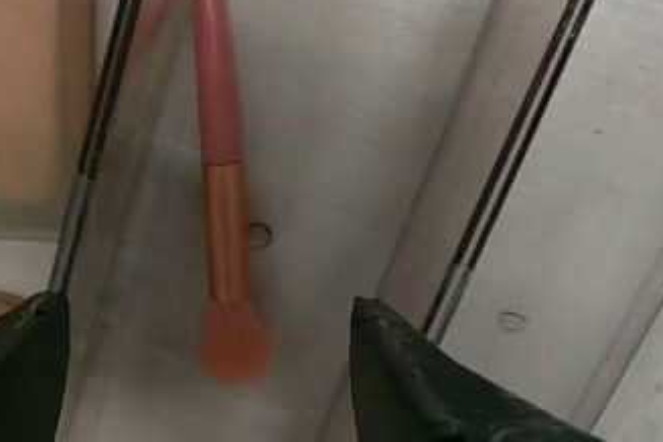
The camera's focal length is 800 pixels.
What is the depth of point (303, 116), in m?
0.21
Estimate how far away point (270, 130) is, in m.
0.22
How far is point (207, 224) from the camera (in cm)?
21.8
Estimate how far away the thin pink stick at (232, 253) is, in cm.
22.9
